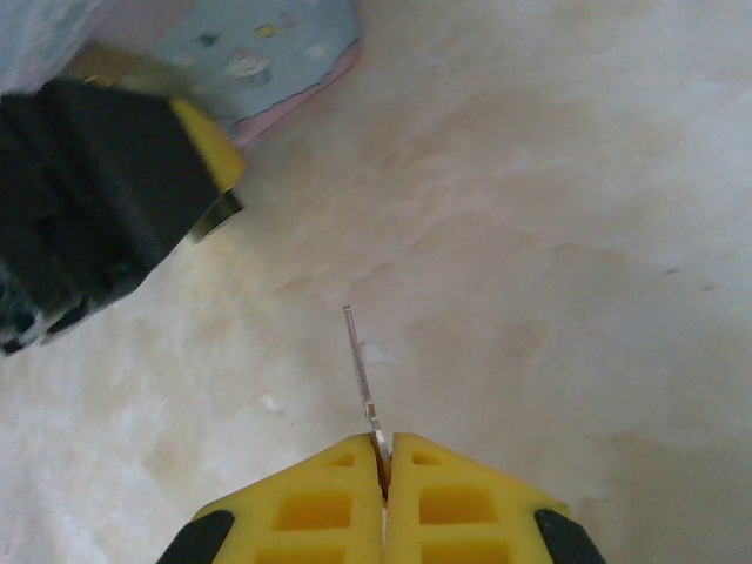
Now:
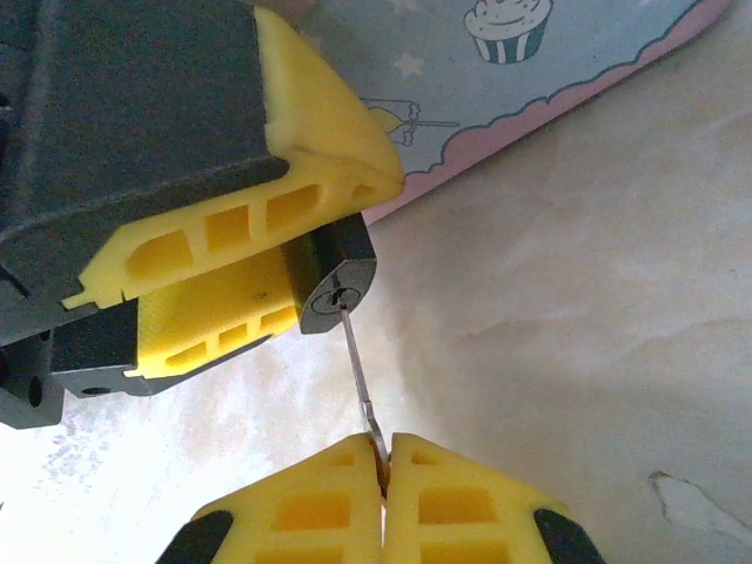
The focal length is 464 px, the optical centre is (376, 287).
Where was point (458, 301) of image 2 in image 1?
[268, 268]
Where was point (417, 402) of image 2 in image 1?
[253, 334]
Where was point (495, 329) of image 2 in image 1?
[289, 283]
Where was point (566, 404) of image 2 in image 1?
[326, 318]
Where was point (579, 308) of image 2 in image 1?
[328, 265]
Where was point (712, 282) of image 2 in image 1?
[379, 245]
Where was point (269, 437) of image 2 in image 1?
[159, 383]
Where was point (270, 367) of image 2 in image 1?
[148, 333]
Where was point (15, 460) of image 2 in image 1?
out of view
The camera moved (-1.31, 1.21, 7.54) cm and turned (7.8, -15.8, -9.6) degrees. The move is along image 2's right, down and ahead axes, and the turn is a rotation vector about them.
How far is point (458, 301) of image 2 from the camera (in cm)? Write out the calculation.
In image 1: (268, 268)
Lens distortion: small
Corrected for the turn = (268, 268) rotated by (-7.8, 15.8, 9.6) degrees = (397, 324)
Parallax in x = 397 - 458 = -61 px
Pixels from centre = 397 - 376 = 21 px
Depth = (focal length * move right - pixels from centre * move ahead) / parallax = (464 * (-1.31) - 21 * 7.54) / (-61) = (-607.84 - 158.34) / (-61) = -766.18 / (-61) = 12.6 cm
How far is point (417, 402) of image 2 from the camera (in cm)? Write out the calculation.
In image 1: (253, 334)
Lens distortion: small
Corrected for the turn = (253, 334) rotated by (-7.8, 15.8, 9.6) degrees = (371, 386)
Parallax in x = 371 - 417 = -46 px
Pixels from centre = 371 - 376 = -5 px
Depth = (focal length * move right - pixels from centre * move ahead) / parallax = (464 * (-1.31) - (-5) * 7.54) / (-46) = (-607.84 - (-37.7)) / (-46) = -570.14 / (-46) = 12.4 cm
